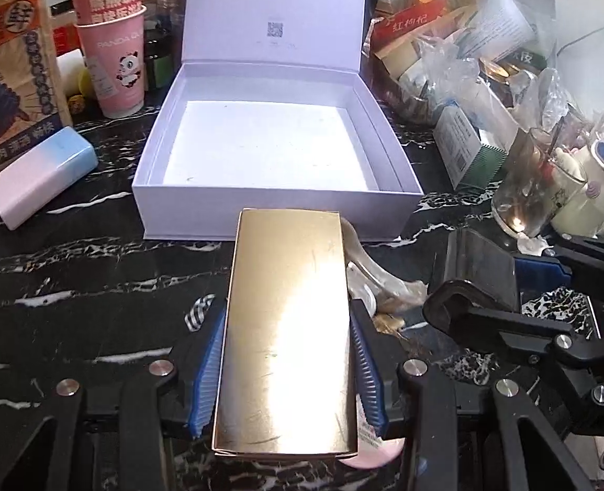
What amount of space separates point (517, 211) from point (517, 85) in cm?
18.9

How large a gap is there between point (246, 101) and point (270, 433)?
1.268 feet

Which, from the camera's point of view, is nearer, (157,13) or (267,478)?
(267,478)

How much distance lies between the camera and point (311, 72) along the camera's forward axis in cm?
35.7

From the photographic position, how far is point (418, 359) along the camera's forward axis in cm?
8.3

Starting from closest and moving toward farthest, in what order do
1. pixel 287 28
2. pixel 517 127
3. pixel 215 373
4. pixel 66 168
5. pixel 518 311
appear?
pixel 215 373
pixel 518 311
pixel 66 168
pixel 517 127
pixel 287 28

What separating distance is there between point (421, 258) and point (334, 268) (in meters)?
0.184

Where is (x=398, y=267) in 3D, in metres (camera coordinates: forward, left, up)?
(0.269, -0.083, -0.020)

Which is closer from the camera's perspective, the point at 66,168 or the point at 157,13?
the point at 66,168

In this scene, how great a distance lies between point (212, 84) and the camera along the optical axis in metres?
0.354

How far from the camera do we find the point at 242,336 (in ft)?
0.343

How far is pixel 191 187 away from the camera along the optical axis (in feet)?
0.681

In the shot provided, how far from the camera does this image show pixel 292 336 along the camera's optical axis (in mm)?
106

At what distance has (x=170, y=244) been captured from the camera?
246 mm

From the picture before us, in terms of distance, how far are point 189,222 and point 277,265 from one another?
5.44 inches

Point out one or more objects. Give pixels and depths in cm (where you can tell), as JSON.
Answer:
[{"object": "long gold box", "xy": [289, 330], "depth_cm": 10.7}, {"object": "checked scrunchie", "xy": [200, 312]}, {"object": "pastel pink-blue box", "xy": [43, 178], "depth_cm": 22.3}, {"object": "black marble table", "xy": [51, 277], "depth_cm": 20.4}, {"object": "open lilac gift box", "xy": [281, 141], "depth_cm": 34.0}, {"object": "dark cube box", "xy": [480, 272], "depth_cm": 11.9}]

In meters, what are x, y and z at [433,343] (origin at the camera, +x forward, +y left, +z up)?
(0.231, -0.104, -0.078)

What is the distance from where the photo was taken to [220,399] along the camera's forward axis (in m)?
0.091
